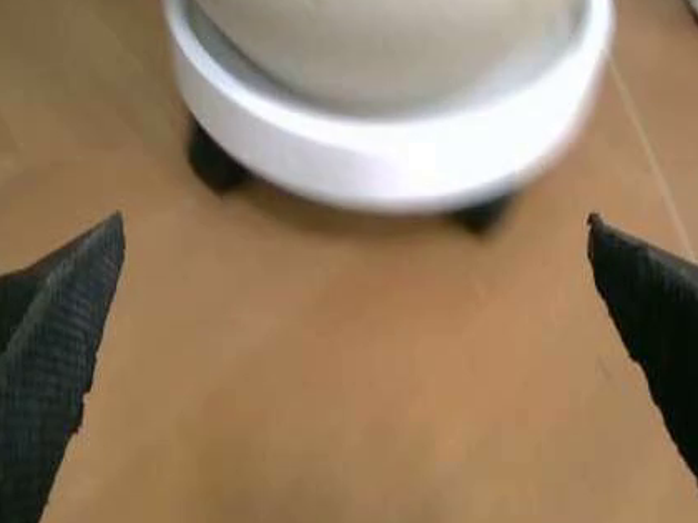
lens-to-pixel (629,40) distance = 636 mm
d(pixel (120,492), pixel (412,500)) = 194 mm
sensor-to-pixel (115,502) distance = 349 mm
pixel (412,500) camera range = 361 mm
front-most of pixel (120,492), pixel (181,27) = pixel (120,492)
